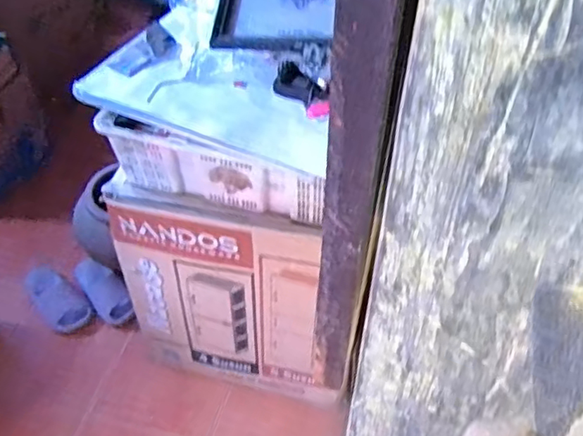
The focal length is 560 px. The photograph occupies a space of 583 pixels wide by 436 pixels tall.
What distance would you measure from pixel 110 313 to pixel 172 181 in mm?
633

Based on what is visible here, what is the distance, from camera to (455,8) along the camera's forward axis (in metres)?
0.156

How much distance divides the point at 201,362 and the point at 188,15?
30.11 inches

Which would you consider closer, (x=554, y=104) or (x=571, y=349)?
(x=554, y=104)

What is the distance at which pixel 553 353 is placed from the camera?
22.0 centimetres

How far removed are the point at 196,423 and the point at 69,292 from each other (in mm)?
524

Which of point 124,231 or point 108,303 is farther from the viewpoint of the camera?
point 108,303

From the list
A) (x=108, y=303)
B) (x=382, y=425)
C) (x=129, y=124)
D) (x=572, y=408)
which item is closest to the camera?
(x=572, y=408)

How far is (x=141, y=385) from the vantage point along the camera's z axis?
1327 millimetres

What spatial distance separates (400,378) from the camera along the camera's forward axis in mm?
291

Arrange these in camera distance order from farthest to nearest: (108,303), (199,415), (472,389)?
(108,303) > (199,415) > (472,389)

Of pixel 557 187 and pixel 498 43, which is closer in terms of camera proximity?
pixel 498 43

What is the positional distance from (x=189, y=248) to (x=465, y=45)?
2.994 feet

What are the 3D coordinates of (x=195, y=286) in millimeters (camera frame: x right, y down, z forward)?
(-193, 138, 1125)

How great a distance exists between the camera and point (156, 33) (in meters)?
1.083

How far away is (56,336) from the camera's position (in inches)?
58.85

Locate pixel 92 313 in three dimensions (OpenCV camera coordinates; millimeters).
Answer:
(-540, 259, 1520)

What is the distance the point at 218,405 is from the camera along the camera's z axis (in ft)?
4.316

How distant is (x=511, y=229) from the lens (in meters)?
0.205

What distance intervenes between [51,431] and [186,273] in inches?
22.93

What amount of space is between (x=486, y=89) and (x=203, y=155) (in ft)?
2.542

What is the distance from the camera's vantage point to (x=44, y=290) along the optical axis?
4.988 ft

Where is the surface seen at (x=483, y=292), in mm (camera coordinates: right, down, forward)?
(80, 31, 232)
